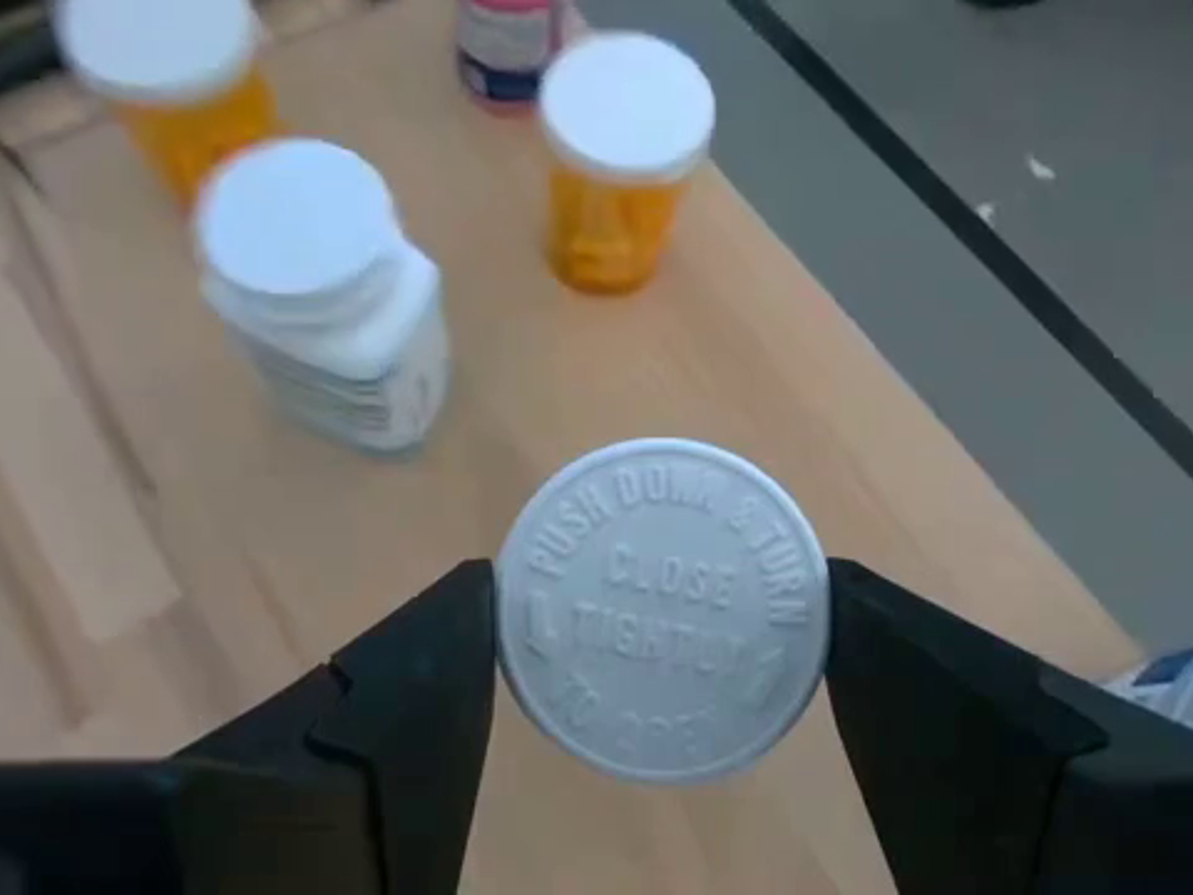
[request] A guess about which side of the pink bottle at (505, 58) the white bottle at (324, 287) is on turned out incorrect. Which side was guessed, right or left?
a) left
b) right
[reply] b) right
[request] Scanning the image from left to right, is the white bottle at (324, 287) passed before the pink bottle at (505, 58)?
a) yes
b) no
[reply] a) yes
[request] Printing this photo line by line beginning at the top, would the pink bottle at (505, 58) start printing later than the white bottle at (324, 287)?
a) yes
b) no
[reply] b) no
